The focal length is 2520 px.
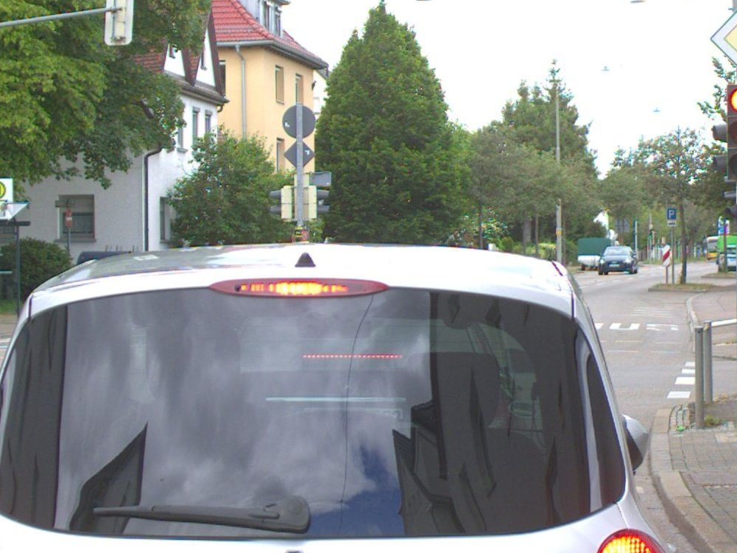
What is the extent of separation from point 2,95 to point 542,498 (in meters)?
57.8

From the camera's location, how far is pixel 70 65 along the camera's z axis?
62.5 metres

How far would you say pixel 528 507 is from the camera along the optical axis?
192 inches

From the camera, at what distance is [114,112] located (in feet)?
217

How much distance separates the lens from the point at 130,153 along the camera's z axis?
69020 mm

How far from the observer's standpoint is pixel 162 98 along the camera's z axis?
74.7 metres

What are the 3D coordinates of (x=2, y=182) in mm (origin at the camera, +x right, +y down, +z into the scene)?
(-8508, -2166, 58996)

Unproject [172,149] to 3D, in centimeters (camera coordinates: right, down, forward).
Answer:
(-614, -397, 7955)

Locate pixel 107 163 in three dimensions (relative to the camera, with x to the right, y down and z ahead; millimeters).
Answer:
(-8157, -3506, 79237)

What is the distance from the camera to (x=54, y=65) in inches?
2448

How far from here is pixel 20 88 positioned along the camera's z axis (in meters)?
61.9

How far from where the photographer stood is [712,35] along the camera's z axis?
68.9ft

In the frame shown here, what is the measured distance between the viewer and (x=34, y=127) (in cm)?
6441

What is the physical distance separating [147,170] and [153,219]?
155 centimetres
